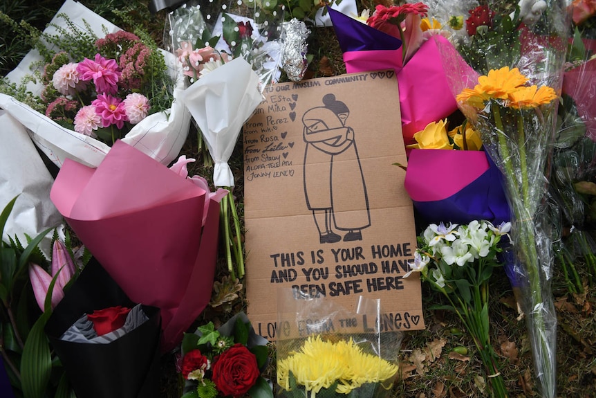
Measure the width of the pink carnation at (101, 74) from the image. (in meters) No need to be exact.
Just about 0.09 m.
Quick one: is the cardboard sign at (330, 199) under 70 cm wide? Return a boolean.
True
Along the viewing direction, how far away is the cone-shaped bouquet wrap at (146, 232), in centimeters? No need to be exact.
About 124 cm.
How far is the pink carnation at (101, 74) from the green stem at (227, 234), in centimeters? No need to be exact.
About 43 cm apart.
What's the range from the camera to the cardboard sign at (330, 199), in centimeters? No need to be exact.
About 142 cm from the camera.
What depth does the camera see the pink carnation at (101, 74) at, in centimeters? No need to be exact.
The pink carnation at (101, 74) sits about 138 cm away.
